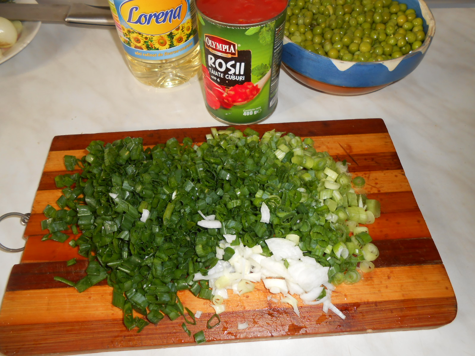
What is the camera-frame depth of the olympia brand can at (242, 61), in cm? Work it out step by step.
Opposite edges: (241, 0), (241, 123)
Actual size across the view ≈ 11.3 cm
Size in the image = 123 - 0 = 123 px
Focal length ≈ 360 px
Distance from the camera = focal length * actual size / size in the image = 360 * 11.3 / 123 = 33.1 cm
